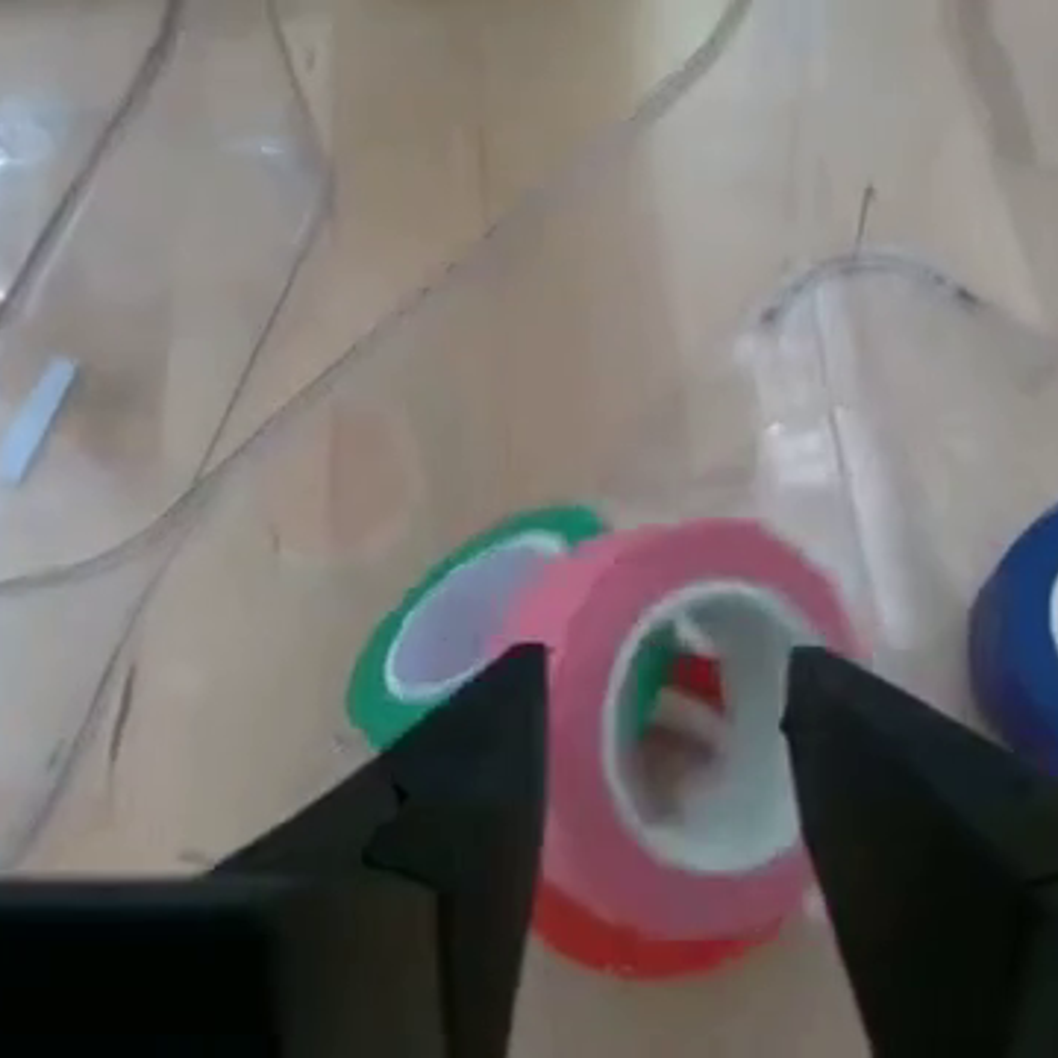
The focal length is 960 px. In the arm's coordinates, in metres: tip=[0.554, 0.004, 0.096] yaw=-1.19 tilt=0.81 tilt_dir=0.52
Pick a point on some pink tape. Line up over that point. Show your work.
Pink tape: pixel (697, 877)
Where the gripper would land: (704, 825)
Error right in the picture ≈ 0.000 m
Error up in the picture ≈ -0.016 m
Picture right, in the arm's axes = (cos(yaw), sin(yaw)) = (cos(-1.19), sin(-1.19)) = (0.372, -0.928)
Picture up, in the arm's axes = (-sin(yaw), cos(yaw)) = (0.928, 0.372)
Move = error right × picture right + error up × picture up = 0.000 × (0.372, -0.928) + (-0.016) × (0.928, 0.372) = (-0.015, -0.006) m
Target = tip + move = (0.554, 0.004) + (-0.015, -0.006) = (0.539, -0.002) m
Distance to move = √((-0.015)² + (-0.006)²) = 0.016 m
Already lined up (within 0.02 m)? 0.016 < 0.02, so yes
